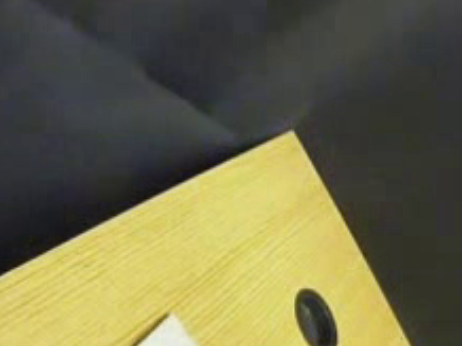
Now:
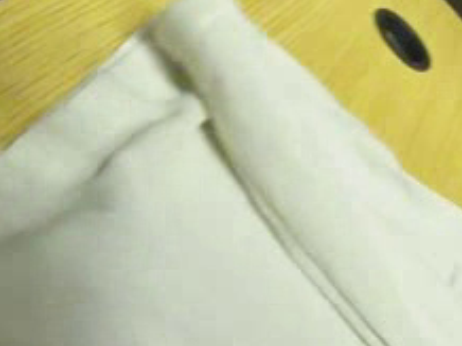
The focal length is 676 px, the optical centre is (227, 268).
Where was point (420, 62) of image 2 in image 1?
[327, 345]
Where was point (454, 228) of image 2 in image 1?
out of view
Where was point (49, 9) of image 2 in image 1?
[9, 305]
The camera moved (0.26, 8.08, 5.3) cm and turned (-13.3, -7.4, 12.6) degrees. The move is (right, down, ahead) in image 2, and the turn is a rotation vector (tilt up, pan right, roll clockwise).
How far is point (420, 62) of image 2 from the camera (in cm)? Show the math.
In image 1: (327, 345)
Lens distortion: too large to triangulate
Depth ≈ 43.2 cm
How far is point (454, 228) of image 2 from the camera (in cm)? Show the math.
In image 1: out of view, so can't triangulate
Depth ≈ 34.2 cm
